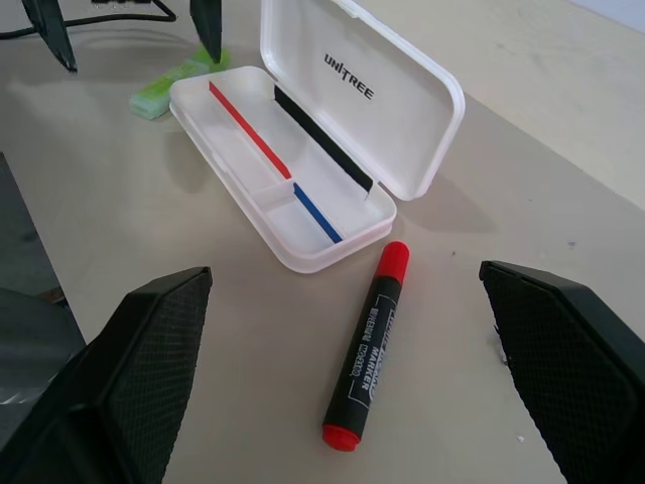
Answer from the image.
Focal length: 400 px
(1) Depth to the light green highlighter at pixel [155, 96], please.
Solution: Roughly 314 mm from the viewpoint.
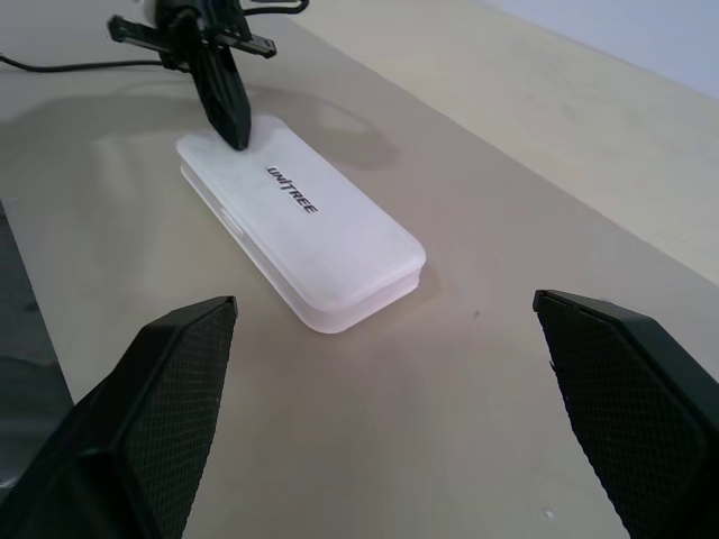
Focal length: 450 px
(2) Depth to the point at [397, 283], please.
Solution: Roughly 261 mm from the viewpoint.
